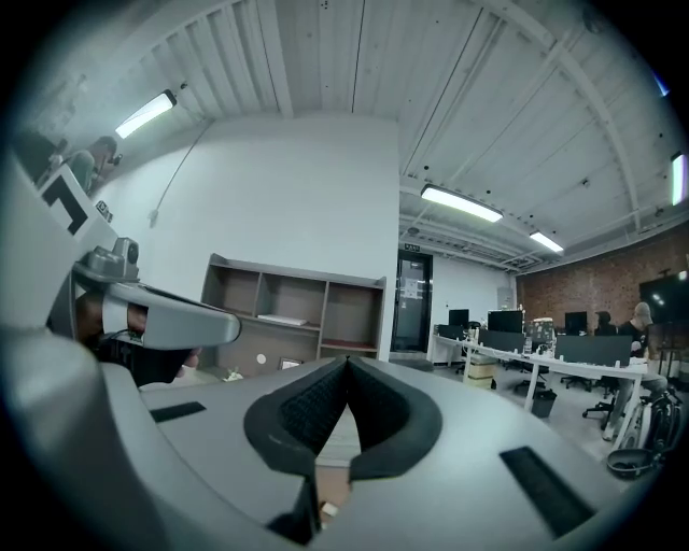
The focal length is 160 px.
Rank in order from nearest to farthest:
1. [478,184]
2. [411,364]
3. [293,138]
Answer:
[293,138], [478,184], [411,364]

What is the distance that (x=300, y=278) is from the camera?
2.385 ft

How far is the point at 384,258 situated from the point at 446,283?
11.843 feet

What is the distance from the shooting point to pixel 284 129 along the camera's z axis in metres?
1.05

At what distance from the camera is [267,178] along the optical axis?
92.9 cm

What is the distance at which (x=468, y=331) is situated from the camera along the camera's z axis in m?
2.44

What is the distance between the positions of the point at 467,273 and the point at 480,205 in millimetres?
2833

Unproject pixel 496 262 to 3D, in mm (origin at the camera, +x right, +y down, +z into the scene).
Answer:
(4083, -368, 3519)

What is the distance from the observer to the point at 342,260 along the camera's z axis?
0.86m

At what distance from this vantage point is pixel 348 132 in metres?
1.08

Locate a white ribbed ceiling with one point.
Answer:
(354,65)

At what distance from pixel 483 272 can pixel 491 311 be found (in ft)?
8.09

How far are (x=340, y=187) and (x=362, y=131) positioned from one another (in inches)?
27.06

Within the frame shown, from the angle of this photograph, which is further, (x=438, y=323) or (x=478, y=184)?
(x=438, y=323)

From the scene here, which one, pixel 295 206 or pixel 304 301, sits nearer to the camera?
pixel 304 301

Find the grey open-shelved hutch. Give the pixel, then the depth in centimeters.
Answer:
(290, 297), 81.1 centimeters

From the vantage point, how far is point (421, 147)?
145.0cm

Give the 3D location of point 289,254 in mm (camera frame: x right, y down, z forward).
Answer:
(-314, -113, 841)

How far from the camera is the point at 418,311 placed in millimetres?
3648
